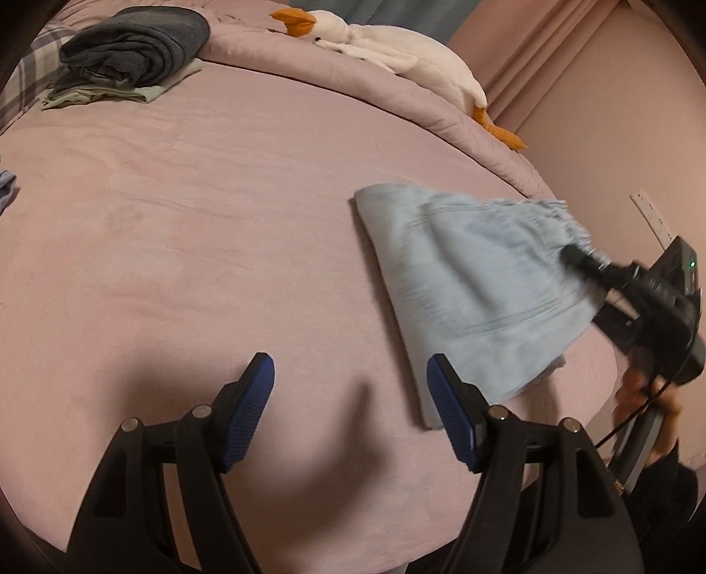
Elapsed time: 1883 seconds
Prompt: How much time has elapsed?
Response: 1883 seconds

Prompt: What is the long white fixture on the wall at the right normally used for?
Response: It looks like a power outlet strip, which is used for plugging in electrical devices.

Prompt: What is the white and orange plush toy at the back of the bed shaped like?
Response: A duck or goose

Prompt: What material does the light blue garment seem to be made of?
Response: Denim

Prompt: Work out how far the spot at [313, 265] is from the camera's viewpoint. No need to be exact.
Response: Approx. 0.19m

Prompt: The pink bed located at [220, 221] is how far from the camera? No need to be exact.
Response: Approx. 0.18m

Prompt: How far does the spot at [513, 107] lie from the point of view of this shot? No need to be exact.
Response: Approx. 1.13m

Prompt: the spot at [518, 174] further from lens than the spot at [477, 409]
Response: Yes

